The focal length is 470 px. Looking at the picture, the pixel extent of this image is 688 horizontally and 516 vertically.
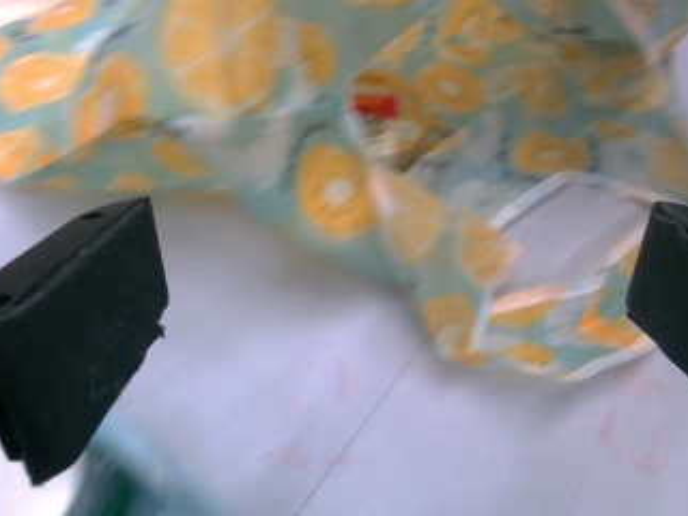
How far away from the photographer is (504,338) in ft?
0.72

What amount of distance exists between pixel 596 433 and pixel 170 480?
0.19m

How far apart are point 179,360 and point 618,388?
212mm

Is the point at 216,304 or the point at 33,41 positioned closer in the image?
the point at 216,304

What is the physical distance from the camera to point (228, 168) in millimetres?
205

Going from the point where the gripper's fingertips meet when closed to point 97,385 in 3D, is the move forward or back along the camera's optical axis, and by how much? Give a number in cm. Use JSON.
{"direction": "back", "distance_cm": 3.9}

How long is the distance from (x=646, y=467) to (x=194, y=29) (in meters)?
0.28

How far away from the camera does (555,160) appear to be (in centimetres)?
28.5

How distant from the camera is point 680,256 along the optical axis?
6.7 cm

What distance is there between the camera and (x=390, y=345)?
0.742 ft

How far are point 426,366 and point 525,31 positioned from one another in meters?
0.24

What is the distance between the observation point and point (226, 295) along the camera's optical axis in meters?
0.23

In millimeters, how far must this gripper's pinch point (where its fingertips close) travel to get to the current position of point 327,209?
101

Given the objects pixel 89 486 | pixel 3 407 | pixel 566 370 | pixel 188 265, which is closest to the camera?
pixel 3 407

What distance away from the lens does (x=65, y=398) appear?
0.205 ft

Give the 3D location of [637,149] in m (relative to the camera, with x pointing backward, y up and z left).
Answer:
(-0.290, 0.070, -0.190)

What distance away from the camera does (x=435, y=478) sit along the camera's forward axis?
0.20 metres

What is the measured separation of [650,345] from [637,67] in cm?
19.4

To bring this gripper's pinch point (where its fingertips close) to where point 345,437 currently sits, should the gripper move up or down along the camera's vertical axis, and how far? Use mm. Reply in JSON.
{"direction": "down", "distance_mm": 83}

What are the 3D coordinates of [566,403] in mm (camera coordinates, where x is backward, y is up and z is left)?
(-219, -70, -108)

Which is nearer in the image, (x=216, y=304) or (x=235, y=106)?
(x=235, y=106)

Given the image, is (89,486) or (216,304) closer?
(89,486)

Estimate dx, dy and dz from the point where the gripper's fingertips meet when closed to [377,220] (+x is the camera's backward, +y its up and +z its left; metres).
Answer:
(-0.097, 0.012, -0.005)

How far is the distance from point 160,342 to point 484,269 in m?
0.15

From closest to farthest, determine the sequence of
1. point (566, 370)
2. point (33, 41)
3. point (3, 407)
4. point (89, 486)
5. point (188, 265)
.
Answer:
point (3, 407) → point (89, 486) → point (566, 370) → point (188, 265) → point (33, 41)

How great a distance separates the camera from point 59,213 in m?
0.24

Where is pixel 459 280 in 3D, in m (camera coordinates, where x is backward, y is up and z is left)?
(-0.203, -0.010, -0.051)
